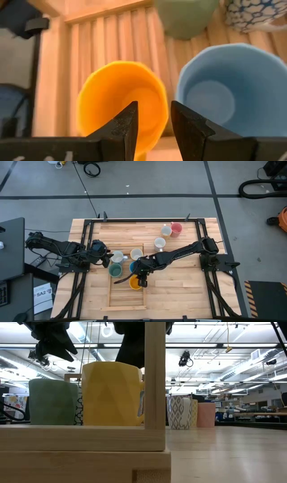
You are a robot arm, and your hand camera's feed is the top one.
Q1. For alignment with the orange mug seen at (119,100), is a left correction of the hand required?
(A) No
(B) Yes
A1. B

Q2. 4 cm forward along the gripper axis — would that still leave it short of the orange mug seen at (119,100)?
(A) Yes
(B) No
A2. A

